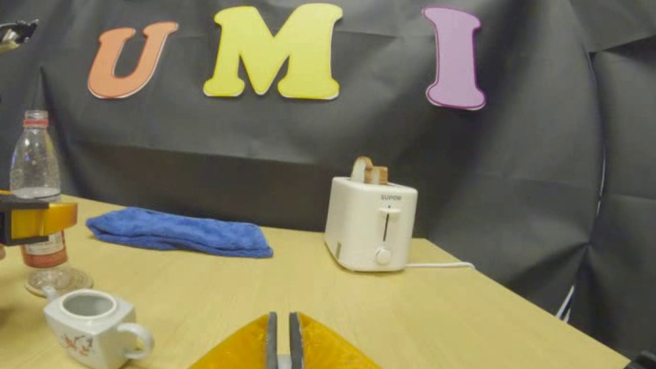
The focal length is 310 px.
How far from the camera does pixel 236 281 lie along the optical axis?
416 mm

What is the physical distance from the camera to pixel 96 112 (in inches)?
30.75

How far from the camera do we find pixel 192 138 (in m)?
0.765

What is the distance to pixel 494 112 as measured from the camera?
0.712 meters

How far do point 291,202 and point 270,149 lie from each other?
15.9 centimetres

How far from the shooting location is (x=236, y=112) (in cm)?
76.4

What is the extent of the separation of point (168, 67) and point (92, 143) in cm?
37.4

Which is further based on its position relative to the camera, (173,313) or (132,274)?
(132,274)

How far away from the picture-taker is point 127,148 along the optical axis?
777 millimetres

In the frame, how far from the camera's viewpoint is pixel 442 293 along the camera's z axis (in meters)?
0.442

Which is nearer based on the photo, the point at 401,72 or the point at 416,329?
the point at 416,329

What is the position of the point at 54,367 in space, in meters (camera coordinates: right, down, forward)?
(-0.205, 0.162, 0.128)

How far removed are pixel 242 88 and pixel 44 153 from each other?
594mm

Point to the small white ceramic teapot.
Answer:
(97, 327)

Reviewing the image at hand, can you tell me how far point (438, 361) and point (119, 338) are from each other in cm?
28.3

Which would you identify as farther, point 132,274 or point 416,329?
point 132,274

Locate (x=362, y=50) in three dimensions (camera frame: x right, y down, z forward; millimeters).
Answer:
(100, -386, 733)

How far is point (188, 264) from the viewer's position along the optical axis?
0.448 metres
